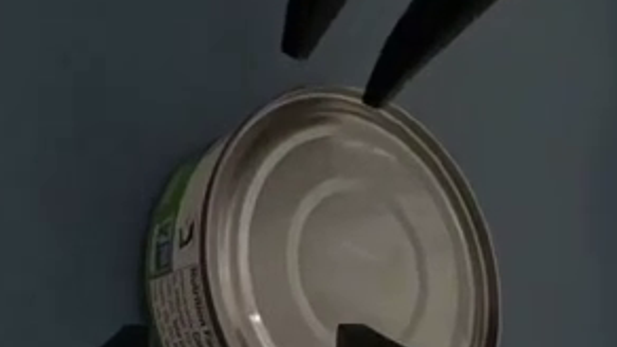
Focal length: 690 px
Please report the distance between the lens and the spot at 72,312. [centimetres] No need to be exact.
14 cm
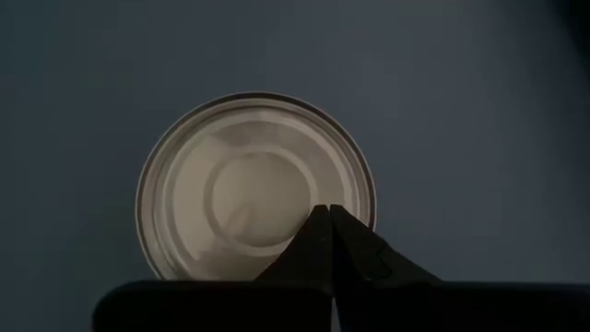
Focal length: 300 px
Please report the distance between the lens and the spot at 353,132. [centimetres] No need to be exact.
15 cm
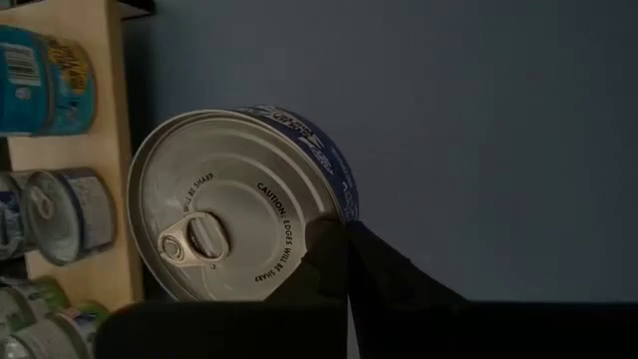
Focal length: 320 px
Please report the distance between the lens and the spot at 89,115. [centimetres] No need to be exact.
27 cm
